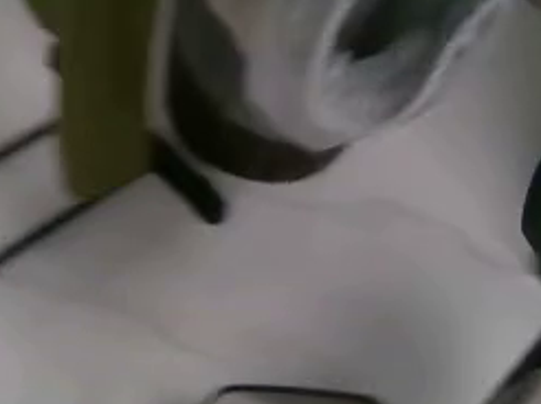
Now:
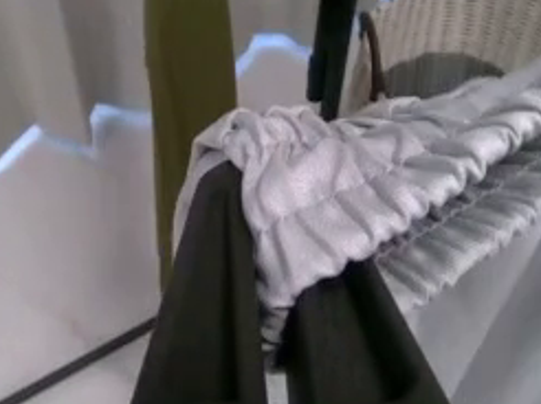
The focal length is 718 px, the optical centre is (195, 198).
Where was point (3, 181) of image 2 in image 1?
out of view
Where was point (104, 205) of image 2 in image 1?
out of view
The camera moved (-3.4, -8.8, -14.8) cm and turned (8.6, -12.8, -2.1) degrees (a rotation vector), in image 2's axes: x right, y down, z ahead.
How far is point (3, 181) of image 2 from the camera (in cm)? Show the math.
Same point in image 1: out of view, so can't triangulate
Depth by eye ≈ 142.9 cm
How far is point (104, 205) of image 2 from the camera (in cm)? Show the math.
Same point in image 1: out of view, so can't triangulate
Depth by eye ≈ 138.9 cm
